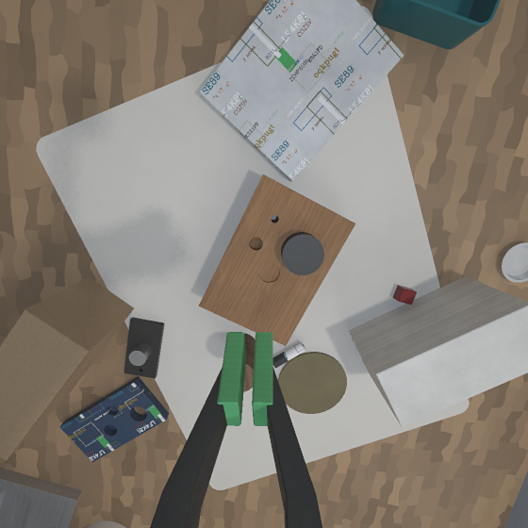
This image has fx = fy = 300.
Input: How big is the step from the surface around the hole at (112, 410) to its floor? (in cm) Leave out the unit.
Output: 0.8
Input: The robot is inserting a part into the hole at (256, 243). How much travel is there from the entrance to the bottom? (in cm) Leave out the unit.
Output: 1.1
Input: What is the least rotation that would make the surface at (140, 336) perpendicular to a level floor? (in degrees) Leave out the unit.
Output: 90
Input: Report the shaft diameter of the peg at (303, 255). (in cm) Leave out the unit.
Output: 4.7
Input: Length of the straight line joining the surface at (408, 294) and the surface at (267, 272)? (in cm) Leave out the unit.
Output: 19.4
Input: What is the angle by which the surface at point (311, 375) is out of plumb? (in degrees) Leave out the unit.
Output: 90
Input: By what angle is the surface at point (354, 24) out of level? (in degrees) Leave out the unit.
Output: 0
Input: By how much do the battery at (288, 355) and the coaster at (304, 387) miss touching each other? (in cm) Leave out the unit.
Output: 0.5
